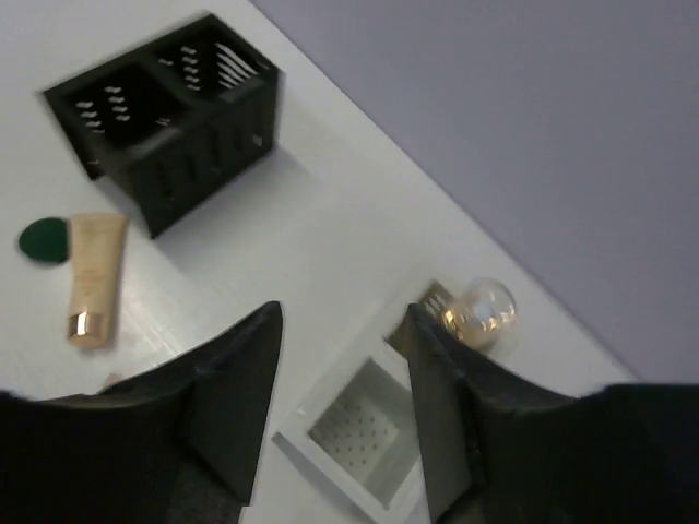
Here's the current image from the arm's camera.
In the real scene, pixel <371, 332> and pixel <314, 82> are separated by 42cm, point to point.
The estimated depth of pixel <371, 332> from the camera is 34cm.
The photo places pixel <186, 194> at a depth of 45cm.
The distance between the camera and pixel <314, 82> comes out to 61cm.
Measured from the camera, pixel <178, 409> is 7cm away.
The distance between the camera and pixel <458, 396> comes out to 7cm.
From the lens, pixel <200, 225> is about 48cm away.
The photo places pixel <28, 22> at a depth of 54cm.
